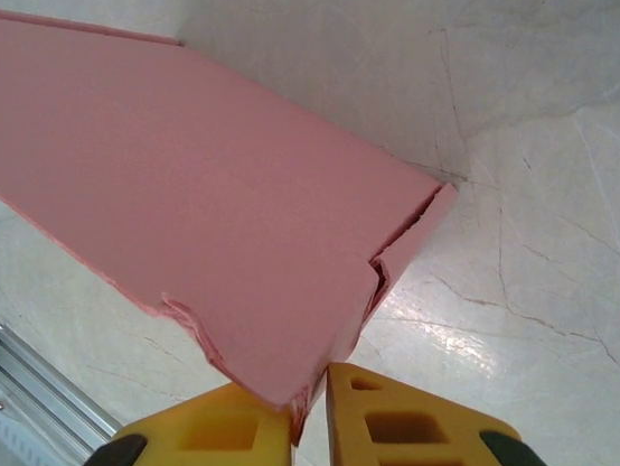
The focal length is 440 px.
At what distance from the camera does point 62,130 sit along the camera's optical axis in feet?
0.329

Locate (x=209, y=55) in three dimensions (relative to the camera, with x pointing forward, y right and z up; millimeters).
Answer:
(211, -49, 86)

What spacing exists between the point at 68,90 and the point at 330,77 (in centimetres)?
10.9

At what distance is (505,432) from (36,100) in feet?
0.398

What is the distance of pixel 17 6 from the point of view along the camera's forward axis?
255 mm

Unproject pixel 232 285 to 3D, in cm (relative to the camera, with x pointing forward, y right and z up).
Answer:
(8.2, -1.4, -1.0)

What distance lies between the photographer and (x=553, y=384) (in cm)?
18.7

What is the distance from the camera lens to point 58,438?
0.376 meters

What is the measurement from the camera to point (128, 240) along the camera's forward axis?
0.270ft

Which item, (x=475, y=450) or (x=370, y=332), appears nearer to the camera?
(x=475, y=450)

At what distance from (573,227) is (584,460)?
0.104 metres

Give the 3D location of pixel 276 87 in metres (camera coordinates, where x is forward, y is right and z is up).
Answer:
(0.201, -0.015, 0.067)

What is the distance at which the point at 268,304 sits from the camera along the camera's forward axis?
8.1 cm

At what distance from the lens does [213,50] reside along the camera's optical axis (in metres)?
0.209

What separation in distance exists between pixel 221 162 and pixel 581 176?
132 mm

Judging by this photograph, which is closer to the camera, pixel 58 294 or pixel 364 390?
pixel 364 390

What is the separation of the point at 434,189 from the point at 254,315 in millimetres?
103

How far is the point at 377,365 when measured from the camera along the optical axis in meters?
0.221

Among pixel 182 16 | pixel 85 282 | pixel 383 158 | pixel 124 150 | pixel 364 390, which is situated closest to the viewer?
pixel 364 390

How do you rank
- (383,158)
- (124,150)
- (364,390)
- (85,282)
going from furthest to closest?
1. (85,282)
2. (383,158)
3. (124,150)
4. (364,390)

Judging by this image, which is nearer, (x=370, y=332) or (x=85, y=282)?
(x=370, y=332)

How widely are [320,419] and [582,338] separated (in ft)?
0.454

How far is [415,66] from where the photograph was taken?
17.4 centimetres
